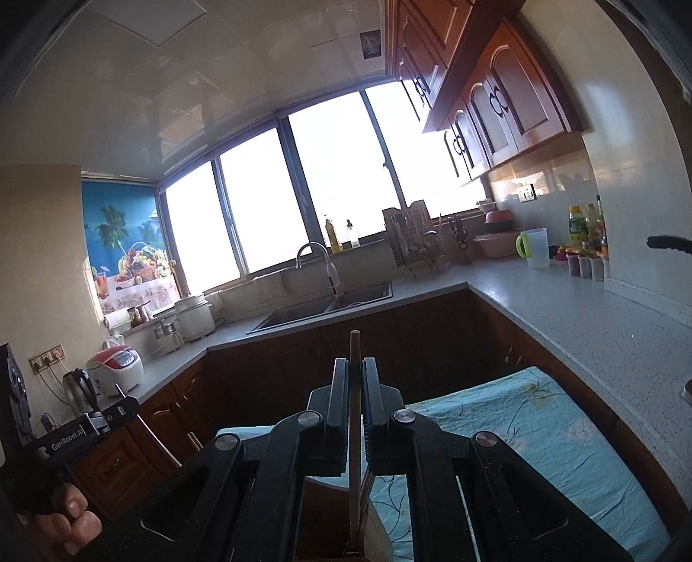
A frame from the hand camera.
- distance camera the grey L-shaped counter @ 562,311
(in centimetres)
- 52.6 cm
- distance camera the jug @ 534,246
(in centimetres)
- 89.3 cm
- distance camera the wooden holder @ 320,509
(in centimetres)
- 19.3 cm
- distance camera the spot at pixel 337,398
(in centimetres)
- 8.5 cm
- distance camera the spot at pixel 380,363
(in centimetres)
- 122.9 cm
